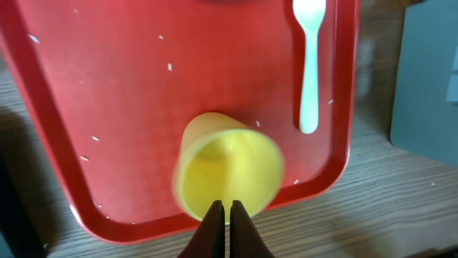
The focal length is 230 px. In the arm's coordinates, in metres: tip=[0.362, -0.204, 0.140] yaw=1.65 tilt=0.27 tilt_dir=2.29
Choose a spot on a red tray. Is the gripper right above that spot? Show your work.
Red tray: at (104, 92)
Going straight down, the gripper lands at: (197, 123)
Offset right in the image ≈ -0.082 m
Offset up in the image ≈ 0.031 m
Image right, in the arm's axes = (cos(yaw), sin(yaw)) = (cos(1.65), sin(1.65)) = (-0.079, 0.997)
Image up, in the arm's axes = (-sin(yaw), cos(yaw)) = (-0.997, -0.079)
Move = offset right · image right + offset up · image up = -0.082 · (-0.079, 0.997) + 0.031 · (-0.997, -0.079) = (-0.024, -0.084) m
New position = tip + move = (0.362, -0.204) + (-0.024, -0.084) = (0.338, -0.288) m
Distance to move = √((-0.024)² + (-0.084)²) = 0.087 m
Lined up (within 0.02 m)? 0.087 ≥ 0.02, so no
